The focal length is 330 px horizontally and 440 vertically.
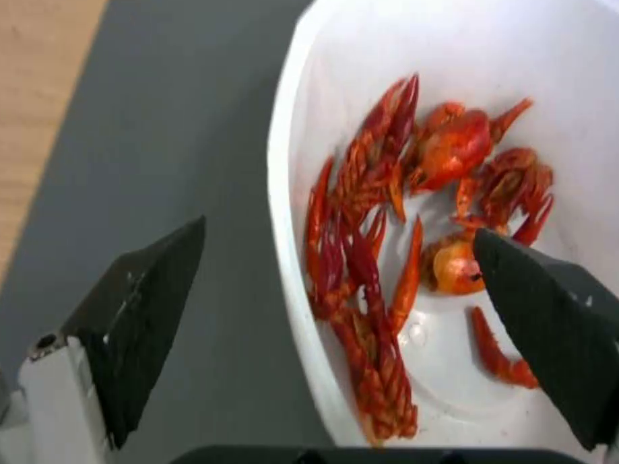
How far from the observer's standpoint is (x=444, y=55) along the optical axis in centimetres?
20.3

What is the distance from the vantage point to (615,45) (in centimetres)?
17.4

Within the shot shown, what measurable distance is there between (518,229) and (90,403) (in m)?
0.222

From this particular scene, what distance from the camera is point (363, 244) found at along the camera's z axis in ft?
0.591

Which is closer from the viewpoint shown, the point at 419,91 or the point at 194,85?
the point at 419,91

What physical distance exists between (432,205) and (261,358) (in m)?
0.126

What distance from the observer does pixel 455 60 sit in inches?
8.02

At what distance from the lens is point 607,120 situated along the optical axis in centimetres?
18.2

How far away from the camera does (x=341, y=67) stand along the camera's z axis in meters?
0.176

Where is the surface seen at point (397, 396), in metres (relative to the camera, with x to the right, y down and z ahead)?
(0.040, 0.056, 0.149)

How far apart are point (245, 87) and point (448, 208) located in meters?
0.162

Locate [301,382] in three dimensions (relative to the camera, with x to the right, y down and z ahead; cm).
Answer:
(-0.4, 6.5, 18.7)

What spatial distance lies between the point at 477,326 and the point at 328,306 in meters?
0.088

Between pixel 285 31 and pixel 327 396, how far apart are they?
24.6cm

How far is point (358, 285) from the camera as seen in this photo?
0.179 m

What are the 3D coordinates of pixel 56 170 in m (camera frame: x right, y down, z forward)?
(-0.163, -0.030, 0.211)

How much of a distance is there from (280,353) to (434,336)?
88 millimetres

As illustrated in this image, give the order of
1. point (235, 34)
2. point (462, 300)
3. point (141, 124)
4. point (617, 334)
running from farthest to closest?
point (235, 34) > point (141, 124) > point (462, 300) > point (617, 334)

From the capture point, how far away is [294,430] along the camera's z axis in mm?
179

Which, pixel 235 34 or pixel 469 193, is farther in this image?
pixel 235 34

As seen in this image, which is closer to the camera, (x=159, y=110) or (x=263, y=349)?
(x=263, y=349)

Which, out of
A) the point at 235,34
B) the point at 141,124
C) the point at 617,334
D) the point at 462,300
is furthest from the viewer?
the point at 235,34

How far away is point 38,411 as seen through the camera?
2.47 inches
